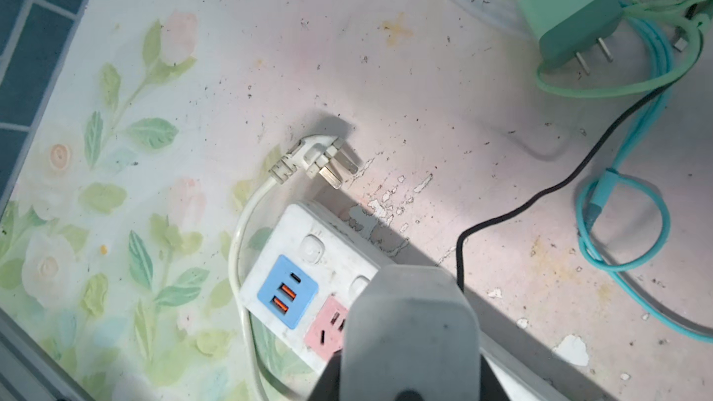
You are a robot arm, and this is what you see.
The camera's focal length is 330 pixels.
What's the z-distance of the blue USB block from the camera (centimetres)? 22.2 centimetres.
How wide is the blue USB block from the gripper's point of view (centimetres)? 3.4 centimetres.
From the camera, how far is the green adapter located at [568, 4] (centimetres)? 18.7 centimetres.
